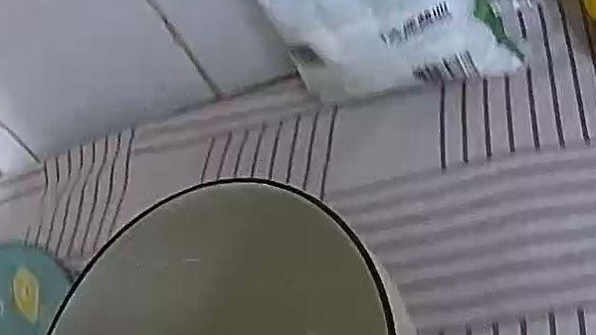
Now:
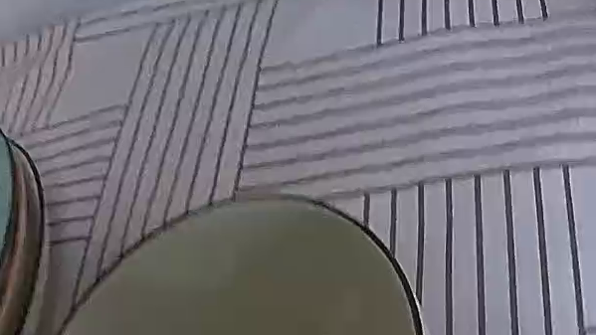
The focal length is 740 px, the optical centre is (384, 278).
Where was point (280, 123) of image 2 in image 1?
hidden
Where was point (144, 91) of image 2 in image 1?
hidden
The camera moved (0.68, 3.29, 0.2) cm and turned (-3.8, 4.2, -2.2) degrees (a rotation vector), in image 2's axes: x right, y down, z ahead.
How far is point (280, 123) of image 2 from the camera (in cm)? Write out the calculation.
In image 1: hidden, so can't triangulate
Estimated depth: about 29.5 cm
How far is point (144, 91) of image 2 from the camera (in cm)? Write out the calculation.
In image 1: hidden, so can't triangulate
Estimated depth: about 33.4 cm
